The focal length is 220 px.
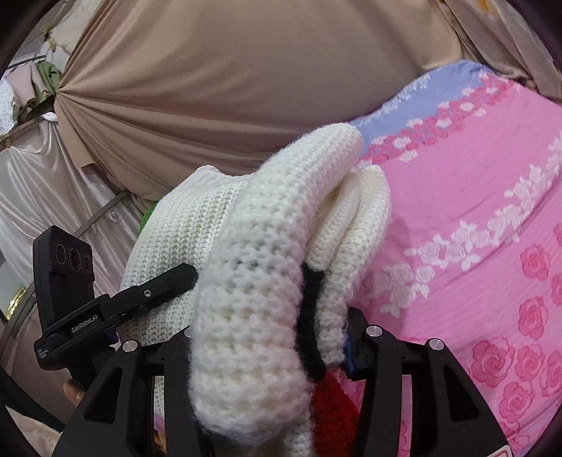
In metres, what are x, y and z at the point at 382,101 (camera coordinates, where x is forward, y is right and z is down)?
(0.509, 0.297, -0.404)

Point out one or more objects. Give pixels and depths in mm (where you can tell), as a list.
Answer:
- black band (309,309)
- beige draped curtain (218,88): 515 mm

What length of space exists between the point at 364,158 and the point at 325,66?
333mm

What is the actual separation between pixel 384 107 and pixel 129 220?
3.778 feet

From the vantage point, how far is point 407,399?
10.8 cm

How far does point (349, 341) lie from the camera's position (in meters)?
0.077

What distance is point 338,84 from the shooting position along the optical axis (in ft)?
1.632

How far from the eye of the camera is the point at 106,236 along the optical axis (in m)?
0.749

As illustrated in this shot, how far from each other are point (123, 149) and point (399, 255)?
3.419ft

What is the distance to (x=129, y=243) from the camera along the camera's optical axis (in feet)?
2.811

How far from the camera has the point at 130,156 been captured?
735mm

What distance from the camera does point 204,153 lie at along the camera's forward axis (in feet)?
2.389

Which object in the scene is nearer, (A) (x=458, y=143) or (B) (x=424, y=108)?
(A) (x=458, y=143)

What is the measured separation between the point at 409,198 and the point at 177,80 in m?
0.688

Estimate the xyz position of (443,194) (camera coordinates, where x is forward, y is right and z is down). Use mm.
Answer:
(207, 194, -52)

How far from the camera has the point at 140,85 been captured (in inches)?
18.74

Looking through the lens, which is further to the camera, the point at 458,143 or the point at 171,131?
the point at 171,131

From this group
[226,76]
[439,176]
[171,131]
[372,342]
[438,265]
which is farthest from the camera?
[171,131]
